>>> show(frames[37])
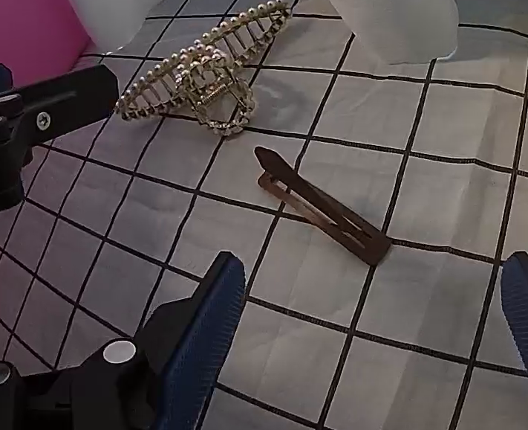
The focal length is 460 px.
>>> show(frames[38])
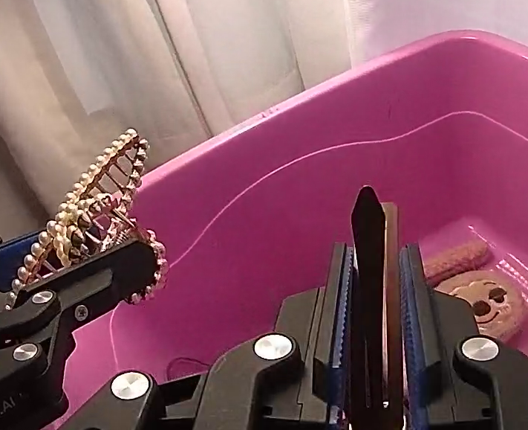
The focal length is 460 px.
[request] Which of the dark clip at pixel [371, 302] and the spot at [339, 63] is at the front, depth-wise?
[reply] The dark clip at pixel [371, 302]
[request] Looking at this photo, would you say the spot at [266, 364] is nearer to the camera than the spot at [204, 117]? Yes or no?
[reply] Yes
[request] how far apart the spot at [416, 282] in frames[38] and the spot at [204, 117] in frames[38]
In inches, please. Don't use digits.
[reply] Eighteen inches
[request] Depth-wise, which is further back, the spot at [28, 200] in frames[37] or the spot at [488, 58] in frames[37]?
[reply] The spot at [28, 200] in frames[37]
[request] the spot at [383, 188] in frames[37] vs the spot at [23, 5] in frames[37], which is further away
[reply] The spot at [23, 5] in frames[37]
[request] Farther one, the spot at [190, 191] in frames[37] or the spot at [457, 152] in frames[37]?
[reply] The spot at [190, 191] in frames[37]
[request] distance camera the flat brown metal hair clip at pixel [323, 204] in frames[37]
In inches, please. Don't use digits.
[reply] Seven inches
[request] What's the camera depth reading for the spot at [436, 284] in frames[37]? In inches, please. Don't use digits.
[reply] Six inches
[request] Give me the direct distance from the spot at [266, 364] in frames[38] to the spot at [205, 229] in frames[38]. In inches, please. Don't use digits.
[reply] Ten inches
